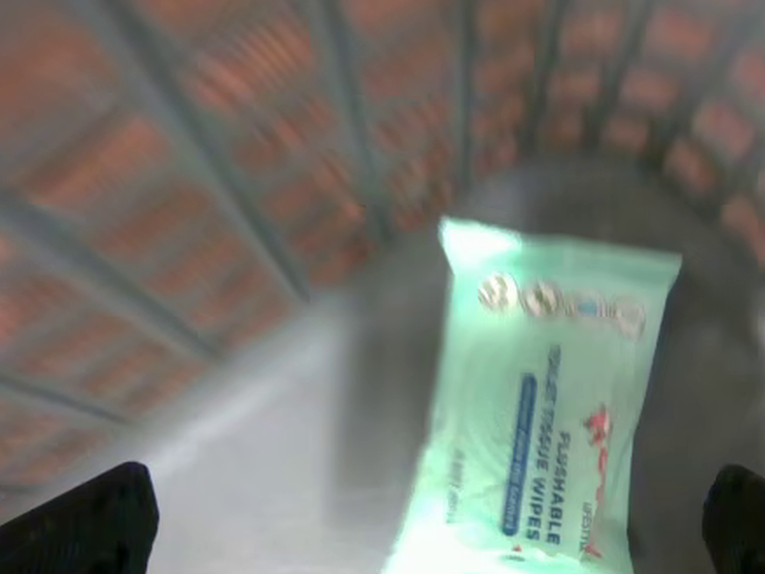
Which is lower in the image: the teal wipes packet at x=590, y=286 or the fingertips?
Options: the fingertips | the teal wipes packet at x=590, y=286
the fingertips
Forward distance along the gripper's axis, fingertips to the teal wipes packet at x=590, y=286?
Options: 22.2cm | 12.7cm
12.7cm
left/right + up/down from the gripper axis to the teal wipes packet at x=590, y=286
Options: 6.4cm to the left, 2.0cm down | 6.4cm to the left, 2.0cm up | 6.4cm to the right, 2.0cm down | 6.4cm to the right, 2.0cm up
6.4cm to the right, 2.0cm down
